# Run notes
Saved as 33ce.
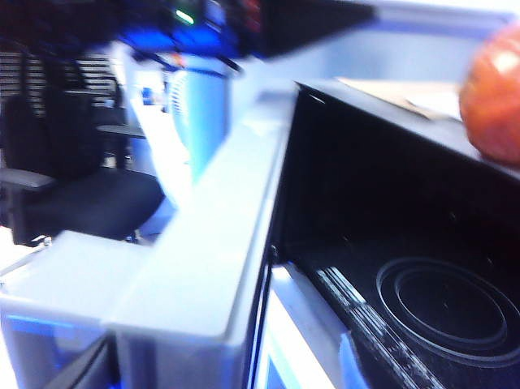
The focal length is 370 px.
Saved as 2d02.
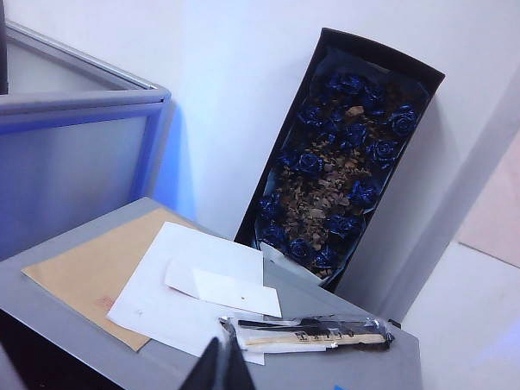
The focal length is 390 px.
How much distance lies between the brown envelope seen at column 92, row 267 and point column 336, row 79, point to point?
Close to 0.518 meters.
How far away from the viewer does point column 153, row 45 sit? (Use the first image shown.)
0.297 meters, roughly.
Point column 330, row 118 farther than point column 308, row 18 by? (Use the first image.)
0.098 meters.
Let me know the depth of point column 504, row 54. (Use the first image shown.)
0.184 meters.
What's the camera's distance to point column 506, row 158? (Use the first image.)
0.190 meters, roughly.
